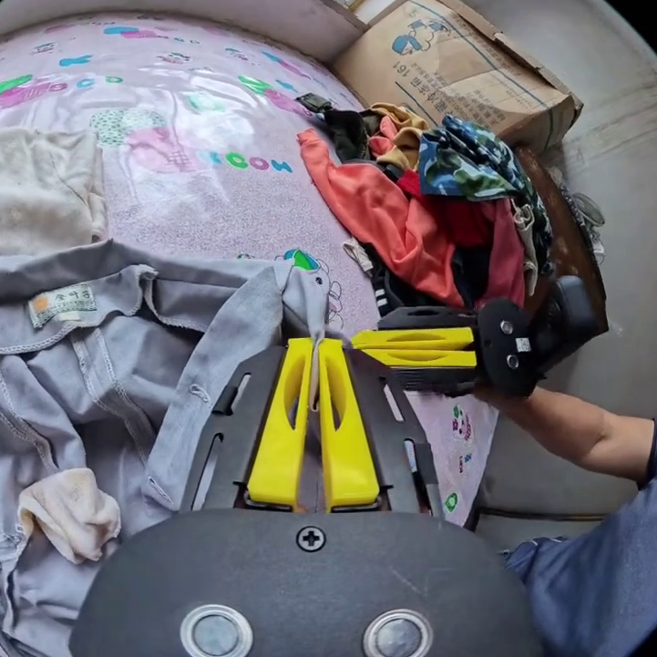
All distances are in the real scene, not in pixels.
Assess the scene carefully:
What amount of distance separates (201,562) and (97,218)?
12.89 inches

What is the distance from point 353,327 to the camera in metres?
0.438

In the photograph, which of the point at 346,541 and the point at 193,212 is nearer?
the point at 346,541

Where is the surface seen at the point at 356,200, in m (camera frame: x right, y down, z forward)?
(0.065, -0.277, 0.522)

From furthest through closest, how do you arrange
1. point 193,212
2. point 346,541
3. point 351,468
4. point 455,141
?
point 455,141 > point 193,212 > point 351,468 > point 346,541

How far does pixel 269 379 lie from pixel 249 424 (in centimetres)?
2.1

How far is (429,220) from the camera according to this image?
1.769 ft

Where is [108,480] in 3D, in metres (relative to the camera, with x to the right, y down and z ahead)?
(-0.192, 0.133, 0.146)

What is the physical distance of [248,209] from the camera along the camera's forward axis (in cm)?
37.1

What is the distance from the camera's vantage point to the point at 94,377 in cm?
15.2

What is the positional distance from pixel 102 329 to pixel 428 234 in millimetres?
595

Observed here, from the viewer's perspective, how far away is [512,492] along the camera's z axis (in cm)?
227.2

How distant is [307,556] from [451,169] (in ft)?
2.167

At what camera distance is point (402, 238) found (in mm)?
539

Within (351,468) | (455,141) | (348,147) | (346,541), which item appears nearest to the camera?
(346,541)

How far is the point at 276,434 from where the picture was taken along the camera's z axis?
7.5 centimetres

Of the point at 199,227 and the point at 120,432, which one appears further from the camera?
the point at 199,227

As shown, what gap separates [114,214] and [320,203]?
0.392 meters

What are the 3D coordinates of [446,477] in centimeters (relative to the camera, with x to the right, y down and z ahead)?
(28.2, 33.6, 49.5)

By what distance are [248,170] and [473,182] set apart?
470mm

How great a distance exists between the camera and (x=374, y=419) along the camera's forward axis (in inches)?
3.23

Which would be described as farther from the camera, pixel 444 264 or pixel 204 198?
pixel 444 264

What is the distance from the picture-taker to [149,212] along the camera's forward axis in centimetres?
25.8
